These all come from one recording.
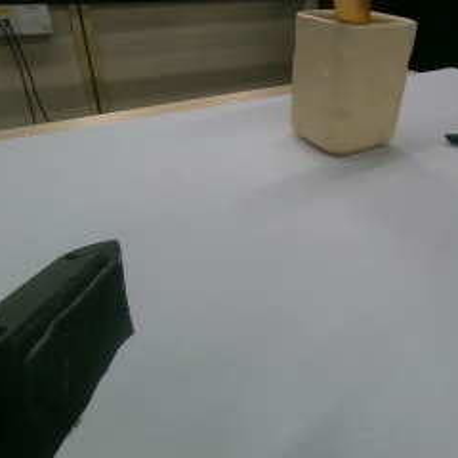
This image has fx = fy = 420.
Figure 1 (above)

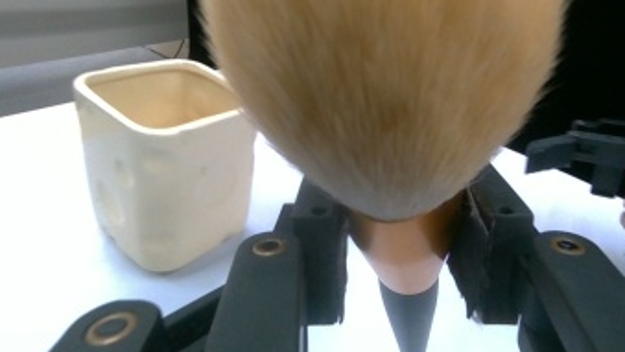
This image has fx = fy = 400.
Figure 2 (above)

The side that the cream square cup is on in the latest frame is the left.
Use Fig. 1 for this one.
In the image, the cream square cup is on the right.
